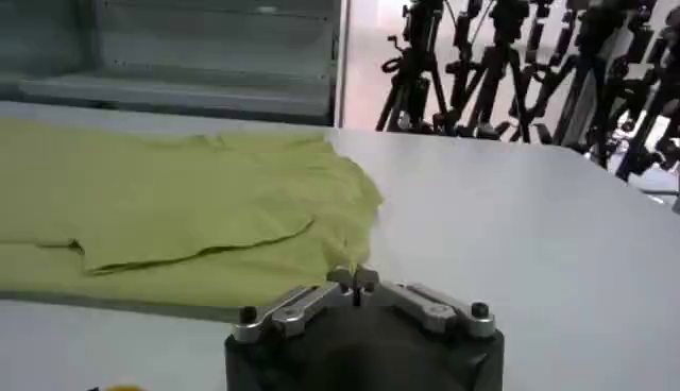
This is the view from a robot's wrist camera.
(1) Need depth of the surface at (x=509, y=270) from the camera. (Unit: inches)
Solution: 10.7
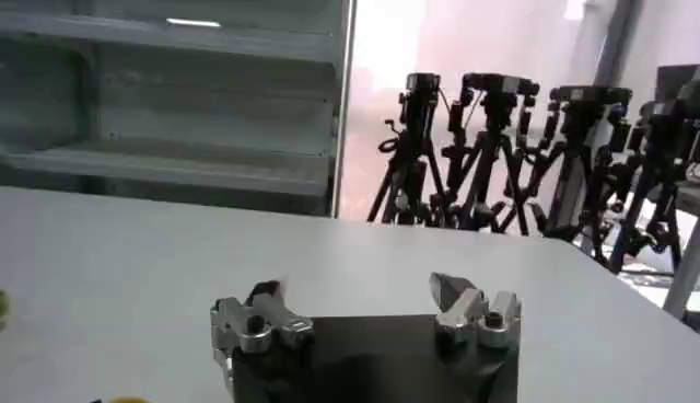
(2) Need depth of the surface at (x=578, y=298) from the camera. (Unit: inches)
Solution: 16.5
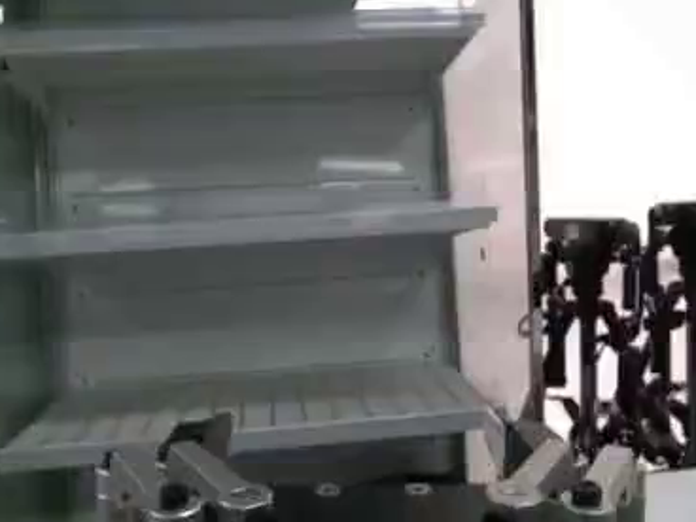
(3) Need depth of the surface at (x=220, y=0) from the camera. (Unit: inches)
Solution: 54.7
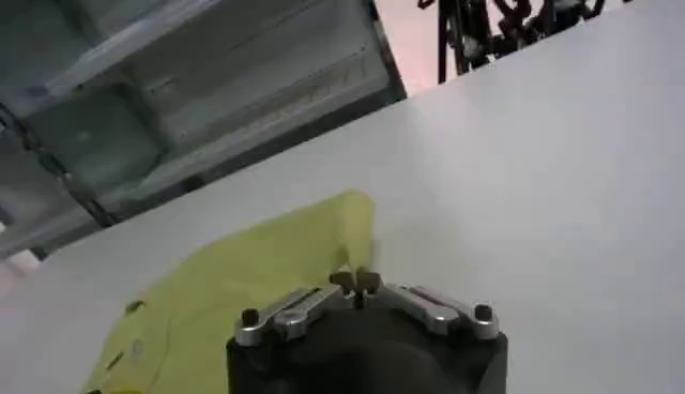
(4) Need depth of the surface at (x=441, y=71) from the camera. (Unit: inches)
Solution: 48.3
